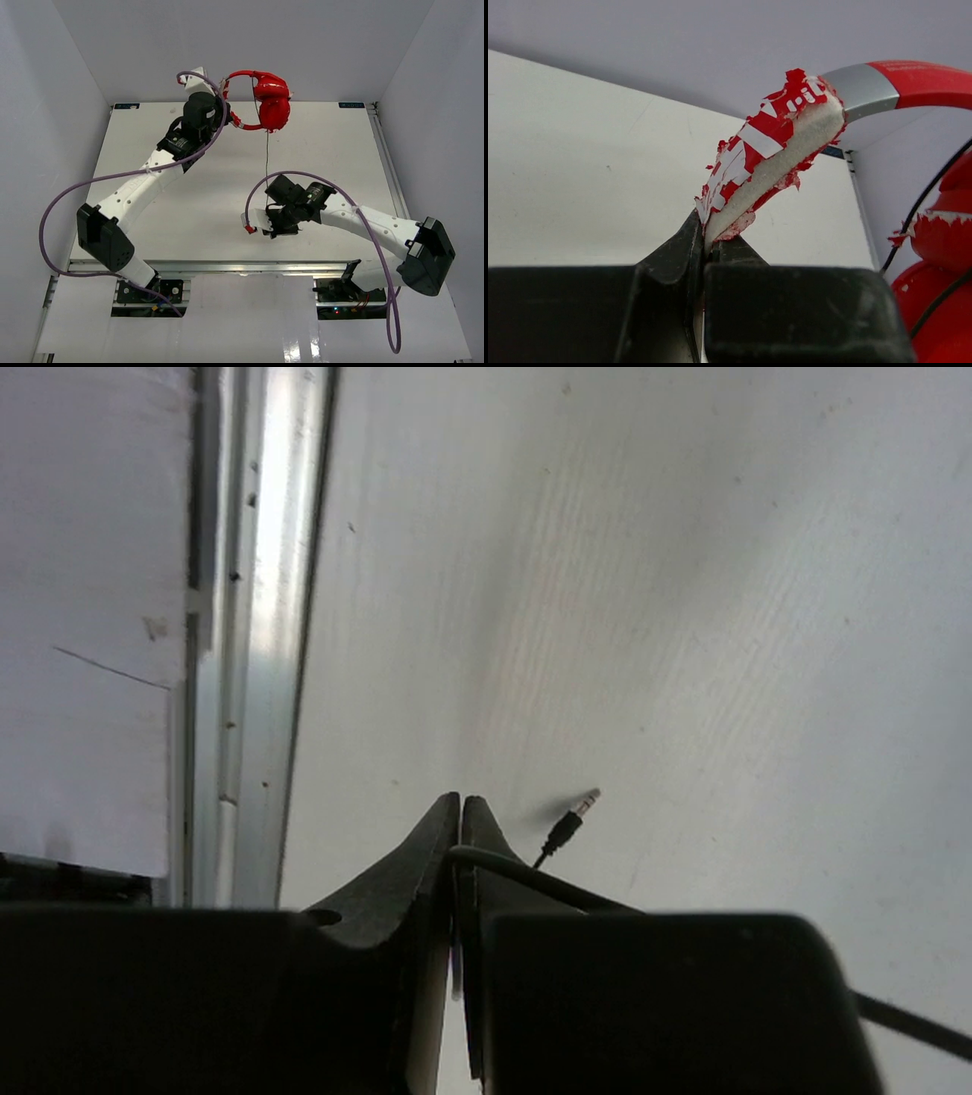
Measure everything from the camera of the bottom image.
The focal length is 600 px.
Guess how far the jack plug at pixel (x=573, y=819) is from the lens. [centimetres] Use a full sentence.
The depth of the jack plug at pixel (x=573, y=819) is 25 centimetres.
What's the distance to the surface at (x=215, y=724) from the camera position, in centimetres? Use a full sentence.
The surface at (x=215, y=724) appears at a camera distance of 23 centimetres.
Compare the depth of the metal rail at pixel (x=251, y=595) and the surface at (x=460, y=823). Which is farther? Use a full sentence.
When the metal rail at pixel (x=251, y=595) and the surface at (x=460, y=823) are compared by camera distance, the farther is the metal rail at pixel (x=251, y=595).
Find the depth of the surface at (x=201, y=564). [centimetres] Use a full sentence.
The z-distance from the camera to the surface at (x=201, y=564) is 20 centimetres.
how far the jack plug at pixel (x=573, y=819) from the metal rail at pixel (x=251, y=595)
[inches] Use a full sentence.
The estimated distance from the metal rail at pixel (x=251, y=595) to the jack plug at pixel (x=573, y=819) is 6 inches.
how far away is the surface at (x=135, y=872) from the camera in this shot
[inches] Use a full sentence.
The depth of the surface at (x=135, y=872) is 10 inches.
